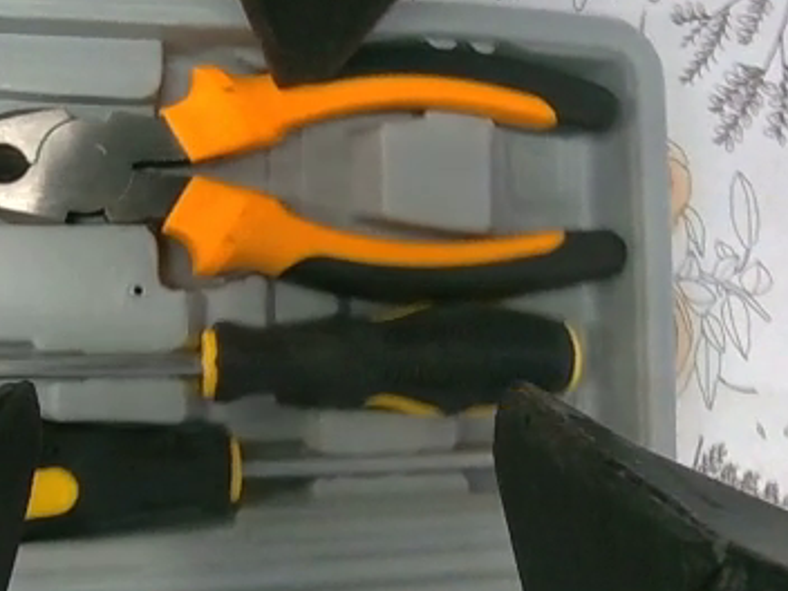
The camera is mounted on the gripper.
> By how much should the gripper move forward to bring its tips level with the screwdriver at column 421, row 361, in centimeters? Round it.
3
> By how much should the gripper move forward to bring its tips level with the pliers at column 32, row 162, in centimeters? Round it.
6
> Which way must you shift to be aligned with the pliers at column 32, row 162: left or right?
left
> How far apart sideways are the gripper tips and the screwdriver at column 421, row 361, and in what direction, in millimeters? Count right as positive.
34
